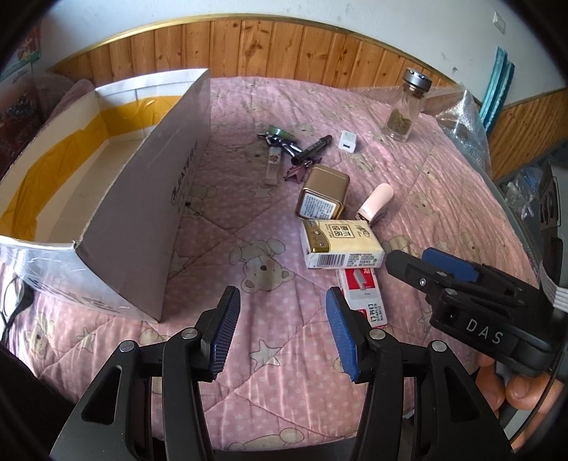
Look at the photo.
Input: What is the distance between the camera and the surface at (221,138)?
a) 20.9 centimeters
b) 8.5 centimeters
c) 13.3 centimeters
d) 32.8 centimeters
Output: d)
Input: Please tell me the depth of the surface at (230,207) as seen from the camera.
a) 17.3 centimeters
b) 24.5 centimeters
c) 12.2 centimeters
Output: b)
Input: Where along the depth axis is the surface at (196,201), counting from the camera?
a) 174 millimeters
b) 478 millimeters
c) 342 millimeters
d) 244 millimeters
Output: d)
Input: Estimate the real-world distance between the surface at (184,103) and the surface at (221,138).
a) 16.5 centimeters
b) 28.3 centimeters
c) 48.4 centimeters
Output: a)
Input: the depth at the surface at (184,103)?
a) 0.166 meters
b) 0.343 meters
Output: a)
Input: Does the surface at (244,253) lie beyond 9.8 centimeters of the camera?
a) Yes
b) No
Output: a)
